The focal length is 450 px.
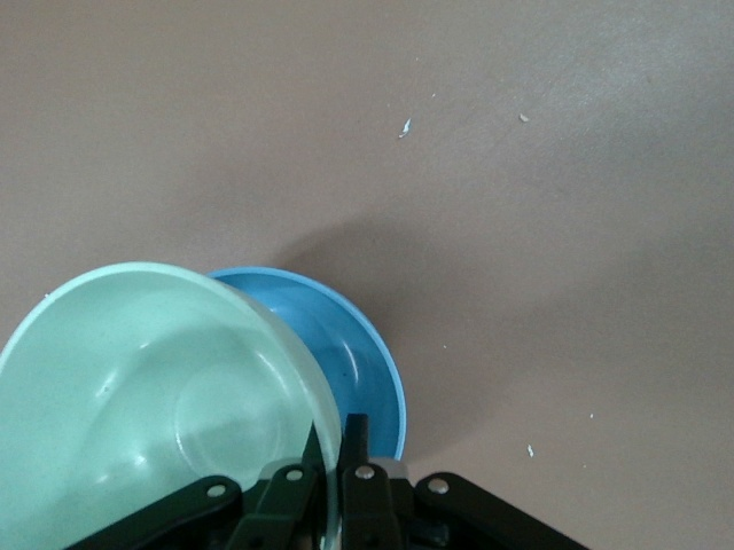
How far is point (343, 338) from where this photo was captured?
0.723 ft

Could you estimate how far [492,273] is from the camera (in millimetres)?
227

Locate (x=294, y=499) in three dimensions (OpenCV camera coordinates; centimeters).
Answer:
(-1.8, 5.3, 10.5)

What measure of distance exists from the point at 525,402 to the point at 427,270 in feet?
0.28

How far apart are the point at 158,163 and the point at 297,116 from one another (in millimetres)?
82

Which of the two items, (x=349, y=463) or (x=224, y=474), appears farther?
(x=224, y=474)

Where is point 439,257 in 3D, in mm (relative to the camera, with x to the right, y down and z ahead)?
(36, -10, 229)

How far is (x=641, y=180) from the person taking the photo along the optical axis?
8.32 inches

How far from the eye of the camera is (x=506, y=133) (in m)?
0.22

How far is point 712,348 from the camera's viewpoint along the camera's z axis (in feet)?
0.70

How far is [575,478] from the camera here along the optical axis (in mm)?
232

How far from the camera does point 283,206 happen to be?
237 mm

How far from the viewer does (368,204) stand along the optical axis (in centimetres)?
23.0

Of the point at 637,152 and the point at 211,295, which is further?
the point at 637,152

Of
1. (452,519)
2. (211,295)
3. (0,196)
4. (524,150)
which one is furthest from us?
(0,196)

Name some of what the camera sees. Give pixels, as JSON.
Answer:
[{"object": "blue bowl", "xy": [361, 356]}]

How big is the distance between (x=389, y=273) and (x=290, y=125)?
0.09 meters

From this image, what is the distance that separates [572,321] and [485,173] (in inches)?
3.42
